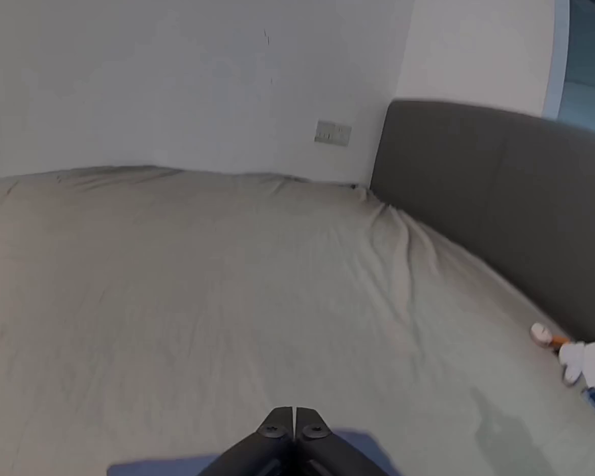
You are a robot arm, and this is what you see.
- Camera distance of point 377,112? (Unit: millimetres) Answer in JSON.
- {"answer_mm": 1365}
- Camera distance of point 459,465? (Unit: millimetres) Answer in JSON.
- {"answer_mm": 209}
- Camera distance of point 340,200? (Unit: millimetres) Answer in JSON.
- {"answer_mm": 1137}
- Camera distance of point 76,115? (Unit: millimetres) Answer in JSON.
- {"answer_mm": 978}
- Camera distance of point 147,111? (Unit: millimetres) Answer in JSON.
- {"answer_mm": 1087}
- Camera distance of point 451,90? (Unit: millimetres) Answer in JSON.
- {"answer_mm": 989}
